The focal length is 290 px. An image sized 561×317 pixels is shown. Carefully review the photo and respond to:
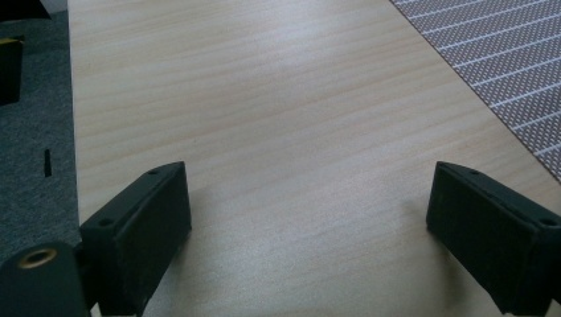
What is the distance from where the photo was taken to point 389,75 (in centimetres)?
13.4

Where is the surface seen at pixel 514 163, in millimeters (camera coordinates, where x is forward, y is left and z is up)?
(113, -92, -2)

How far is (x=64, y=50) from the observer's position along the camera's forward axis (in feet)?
3.689

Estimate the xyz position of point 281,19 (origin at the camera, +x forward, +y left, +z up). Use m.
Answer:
(0.154, 0.000, 0.075)

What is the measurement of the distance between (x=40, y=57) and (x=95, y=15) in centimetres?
130.7

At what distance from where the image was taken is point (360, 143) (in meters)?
0.117

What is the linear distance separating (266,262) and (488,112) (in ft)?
0.373

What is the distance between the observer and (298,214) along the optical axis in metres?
0.103

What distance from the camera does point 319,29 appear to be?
15.0 centimetres

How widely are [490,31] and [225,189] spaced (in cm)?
15.9

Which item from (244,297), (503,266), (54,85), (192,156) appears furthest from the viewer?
(54,85)

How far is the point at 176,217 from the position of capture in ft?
0.269

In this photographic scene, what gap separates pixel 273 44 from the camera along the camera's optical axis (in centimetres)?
14.4

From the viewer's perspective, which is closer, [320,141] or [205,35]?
[320,141]

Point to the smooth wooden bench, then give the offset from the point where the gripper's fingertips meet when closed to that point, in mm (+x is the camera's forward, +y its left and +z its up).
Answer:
(278, 99), offset (14, 11, 34)

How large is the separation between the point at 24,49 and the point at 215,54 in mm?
1445

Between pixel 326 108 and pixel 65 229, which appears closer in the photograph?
pixel 326 108

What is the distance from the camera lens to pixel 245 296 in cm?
9.0
